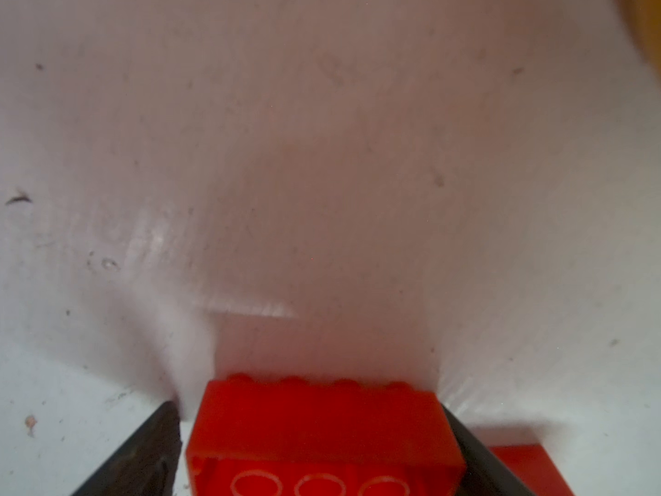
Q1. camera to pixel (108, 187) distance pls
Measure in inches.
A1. 2.5 in

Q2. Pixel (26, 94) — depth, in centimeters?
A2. 5.5 cm

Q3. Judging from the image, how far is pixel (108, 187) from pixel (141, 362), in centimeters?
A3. 4.9 cm

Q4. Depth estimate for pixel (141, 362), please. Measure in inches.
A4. 3.3 in

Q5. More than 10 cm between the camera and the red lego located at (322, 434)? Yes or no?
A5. no

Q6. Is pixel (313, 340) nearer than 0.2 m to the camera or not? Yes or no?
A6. yes

